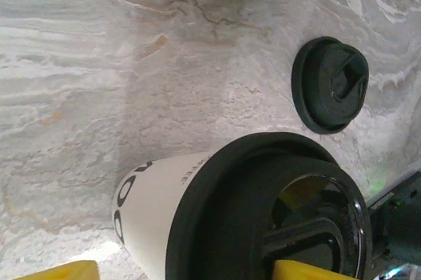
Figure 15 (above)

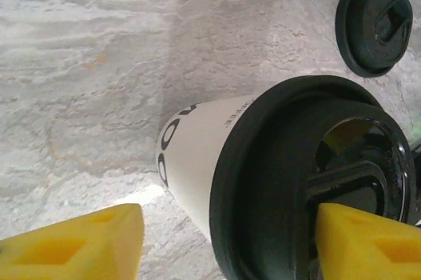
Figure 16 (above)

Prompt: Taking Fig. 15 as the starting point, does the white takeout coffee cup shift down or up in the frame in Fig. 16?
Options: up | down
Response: up

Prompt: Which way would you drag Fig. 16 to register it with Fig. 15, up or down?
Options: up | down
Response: down

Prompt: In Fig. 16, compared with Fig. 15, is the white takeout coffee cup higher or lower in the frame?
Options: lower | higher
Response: higher

